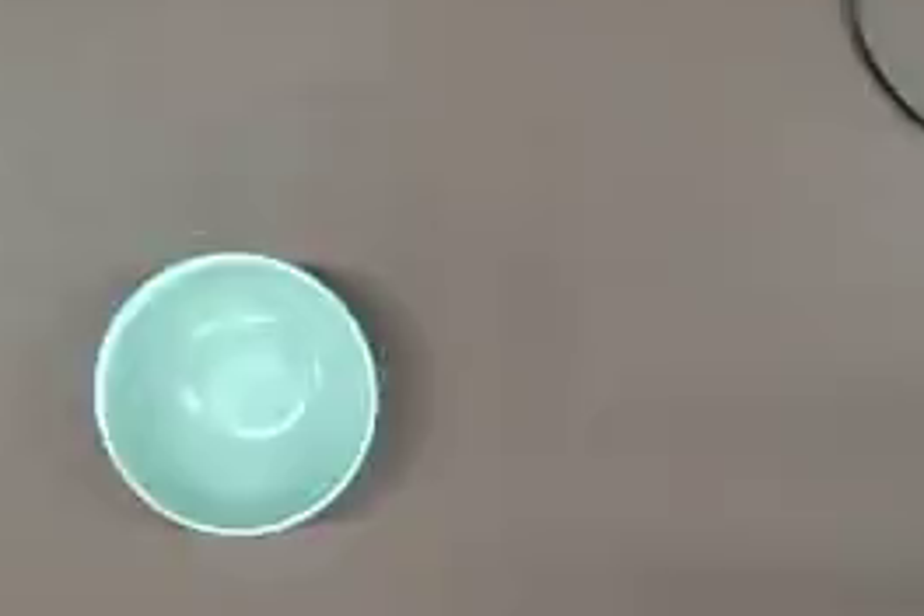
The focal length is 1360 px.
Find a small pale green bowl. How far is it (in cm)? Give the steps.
Position in the image: (239, 386)
Endpoints: (96, 393), (379, 393)
Size in the image = 379 - 96 = 283 px
True size ≈ 12.4 cm
Distance = focal length × true size / size in the image = 1360 × 12.4 / 283 = 59.6 cm
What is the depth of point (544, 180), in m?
0.618
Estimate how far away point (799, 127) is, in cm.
61.3
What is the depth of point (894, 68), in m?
0.609
